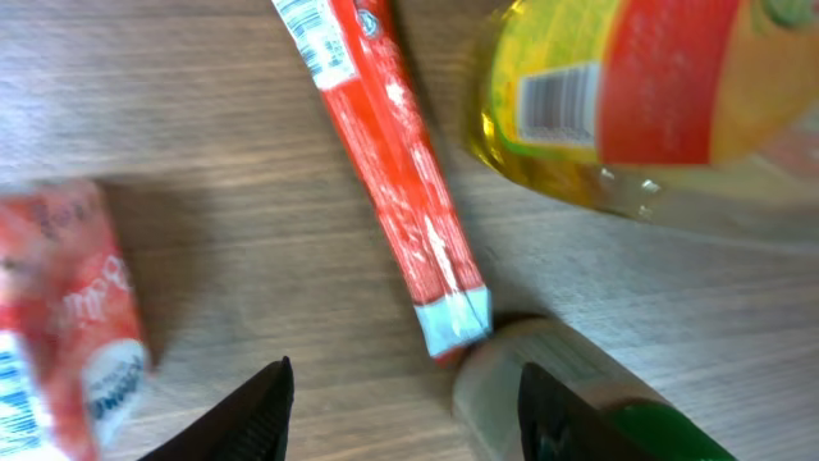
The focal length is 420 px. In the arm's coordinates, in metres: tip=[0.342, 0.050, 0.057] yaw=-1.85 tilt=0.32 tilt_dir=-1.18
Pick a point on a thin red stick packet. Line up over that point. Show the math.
Thin red stick packet: pixel (342, 30)
Where the gripper would land: (361, 280)
Offset right in the picture ≈ -0.007 m
Offset up in the picture ≈ 0.085 m
Picture right, in the arm's axes = (cos(yaw), sin(yaw)) = (cos(-1.85), sin(-1.85)) = (-0.276, -0.961)
Picture up, in the arm's axes = (-sin(yaw), cos(yaw)) = (0.961, -0.276)
Move = offset right · picture right + offset up · picture up = -0.007 · (-0.276, -0.961) + 0.085 · (0.961, -0.276) = (0.084, -0.017) m
Goal = tip + move = (0.342, 0.050) + (0.084, -0.017) = (0.426, 0.033) m
Length of the move = √(0.084² + (-0.017)²) = 0.086 m
Lined up to begin with (within 0.02 m)? 0.086 ≥ 0.02, so no
